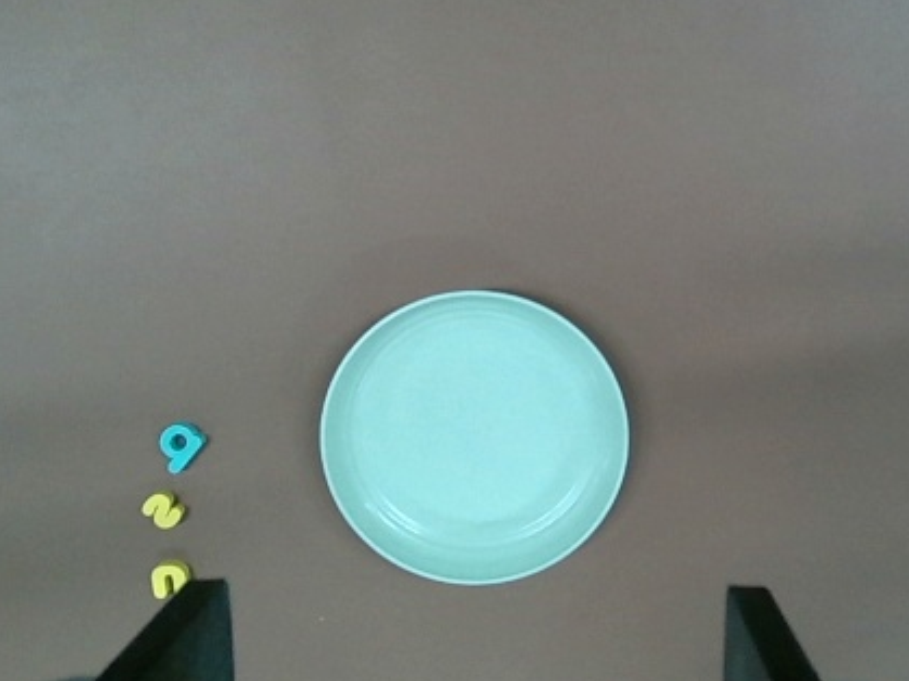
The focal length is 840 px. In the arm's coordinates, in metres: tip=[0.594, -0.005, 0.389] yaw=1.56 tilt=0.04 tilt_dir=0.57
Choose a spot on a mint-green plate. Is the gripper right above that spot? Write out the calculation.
Mint-green plate: pixel (476, 413)
Where the gripper would land: (506, 307)
Error right in the image ≈ -0.021 m
Error up in the image ≈ -0.073 m
Image right, in the arm's axes = (cos(yaw), sin(yaw)) = (cos(1.56), sin(1.56)) = (0.011, 1.000)
Image up, in the arm's axes = (-sin(yaw), cos(yaw)) = (-1.000, 0.011)
Move = error right · image right + error up · image up = -0.021 · (0.011, 1.000) + (-0.073) · (-1.000, 0.011) = (0.073, -0.022) m
Target = tip + move = (0.594, -0.005) + (0.073, -0.022) = (0.667, -0.027) m
Distance to move = √(0.073² + (-0.022)²) = 0.076 m
Lined up (within 0.02 m)? 0.076 ≥ 0.02, so no
